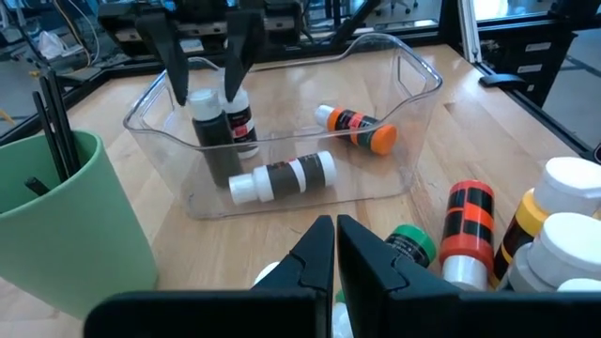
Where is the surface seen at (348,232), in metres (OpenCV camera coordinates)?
(0.014, 0.018, 0.090)

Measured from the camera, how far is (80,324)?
21.3 centimetres

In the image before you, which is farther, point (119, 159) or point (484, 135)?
point (119, 159)

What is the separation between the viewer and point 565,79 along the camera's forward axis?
2312mm

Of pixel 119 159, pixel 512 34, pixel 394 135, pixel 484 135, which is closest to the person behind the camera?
pixel 394 135

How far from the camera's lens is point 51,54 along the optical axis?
12.391 ft

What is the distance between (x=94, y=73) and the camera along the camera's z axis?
2.079 feet

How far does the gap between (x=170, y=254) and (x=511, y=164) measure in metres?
0.328

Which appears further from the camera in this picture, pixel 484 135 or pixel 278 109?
pixel 278 109

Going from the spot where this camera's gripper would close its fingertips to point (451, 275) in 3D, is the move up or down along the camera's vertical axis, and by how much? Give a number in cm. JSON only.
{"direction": "down", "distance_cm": 4.3}

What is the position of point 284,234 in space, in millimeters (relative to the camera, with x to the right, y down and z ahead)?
(-16, 53, 259)

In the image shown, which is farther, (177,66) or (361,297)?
(177,66)

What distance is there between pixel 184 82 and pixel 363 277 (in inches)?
9.82

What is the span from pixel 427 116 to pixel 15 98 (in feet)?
14.429

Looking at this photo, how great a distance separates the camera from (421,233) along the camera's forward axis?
0.674 feet

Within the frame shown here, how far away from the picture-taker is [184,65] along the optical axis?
0.896ft

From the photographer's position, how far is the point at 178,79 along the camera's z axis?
26.1cm

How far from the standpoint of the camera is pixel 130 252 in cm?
19.7

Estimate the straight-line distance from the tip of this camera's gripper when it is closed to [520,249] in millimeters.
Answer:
99

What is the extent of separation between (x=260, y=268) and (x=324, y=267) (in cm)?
17.7

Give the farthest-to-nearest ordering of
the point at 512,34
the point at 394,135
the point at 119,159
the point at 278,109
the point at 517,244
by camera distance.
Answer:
the point at 512,34 > the point at 278,109 > the point at 119,159 > the point at 394,135 > the point at 517,244

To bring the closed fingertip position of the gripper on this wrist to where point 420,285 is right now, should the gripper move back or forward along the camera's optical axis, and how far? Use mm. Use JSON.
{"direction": "back", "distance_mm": 50}

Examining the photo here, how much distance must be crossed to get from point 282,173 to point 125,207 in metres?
0.113

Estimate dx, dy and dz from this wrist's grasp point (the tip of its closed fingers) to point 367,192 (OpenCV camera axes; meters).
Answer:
(0.049, -0.001, 0.167)

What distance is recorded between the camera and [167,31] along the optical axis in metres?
0.260

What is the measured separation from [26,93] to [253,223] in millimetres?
4352

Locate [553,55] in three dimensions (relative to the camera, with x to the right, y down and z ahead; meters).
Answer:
(0.488, -0.227, 0.587)
